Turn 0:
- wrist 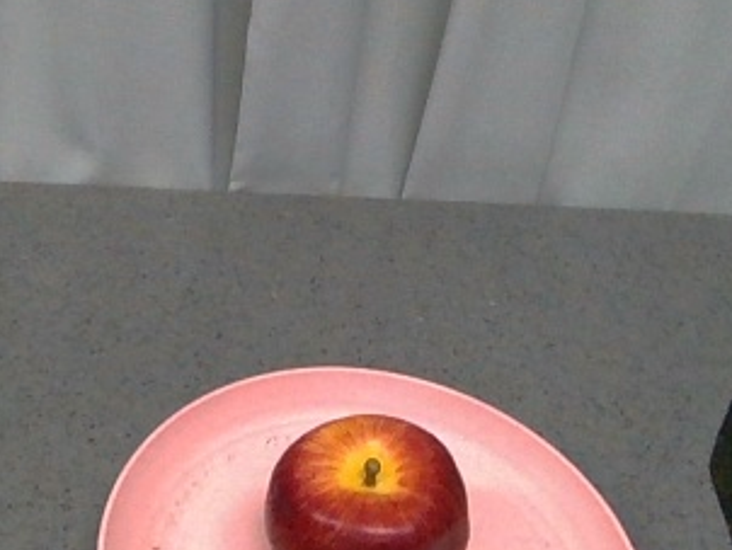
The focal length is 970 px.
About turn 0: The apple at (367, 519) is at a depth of 36.7 centimeters.
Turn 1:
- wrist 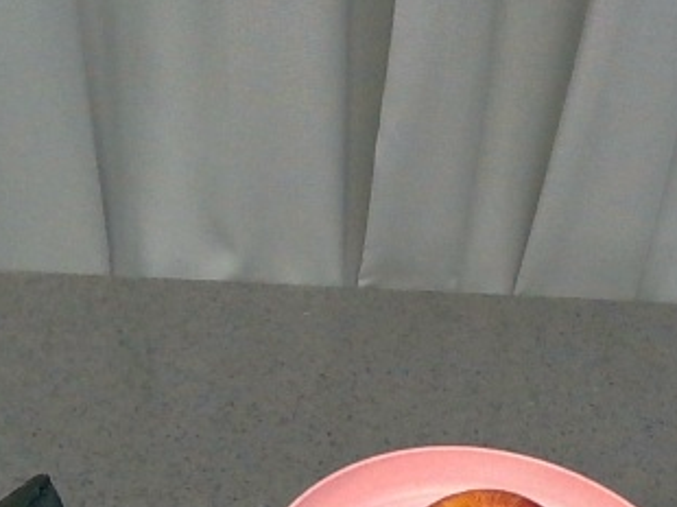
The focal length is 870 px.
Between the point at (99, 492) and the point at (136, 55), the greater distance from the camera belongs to the point at (136, 55).
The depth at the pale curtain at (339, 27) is 61.7 centimeters.
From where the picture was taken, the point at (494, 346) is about 64.0 centimeters away.
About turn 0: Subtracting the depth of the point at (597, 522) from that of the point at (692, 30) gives 23.3 centimeters.
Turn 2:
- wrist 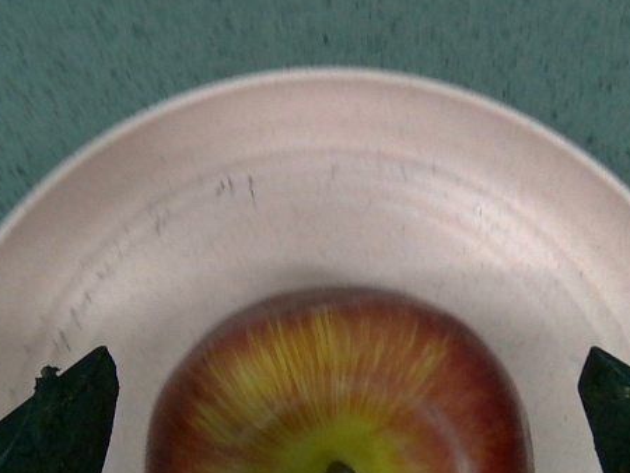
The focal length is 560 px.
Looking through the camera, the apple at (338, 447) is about 9.3 centimeters away.
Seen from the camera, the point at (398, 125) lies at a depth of 17.5 centimeters.
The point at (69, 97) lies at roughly 19.6 centimeters from the camera.
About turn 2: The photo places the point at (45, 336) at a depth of 15.6 centimeters.
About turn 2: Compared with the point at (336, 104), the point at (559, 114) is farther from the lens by 3.7 centimeters.
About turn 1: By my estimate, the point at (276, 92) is 63.6 centimeters from the camera.
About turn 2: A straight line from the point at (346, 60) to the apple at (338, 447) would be 15.2 centimeters long.
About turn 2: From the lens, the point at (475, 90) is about 20.8 centimeters away.
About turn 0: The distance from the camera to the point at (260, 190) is 70.6 centimeters.
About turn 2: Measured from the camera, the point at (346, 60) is 20.8 centimeters away.
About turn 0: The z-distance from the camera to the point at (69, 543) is 42.0 centimeters.
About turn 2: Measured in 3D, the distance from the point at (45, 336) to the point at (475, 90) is 16.7 centimeters.
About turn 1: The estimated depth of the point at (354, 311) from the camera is 67.6 centimeters.
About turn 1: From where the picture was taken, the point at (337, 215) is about 68.3 centimeters away.
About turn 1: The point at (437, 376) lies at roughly 60.1 centimeters from the camera.
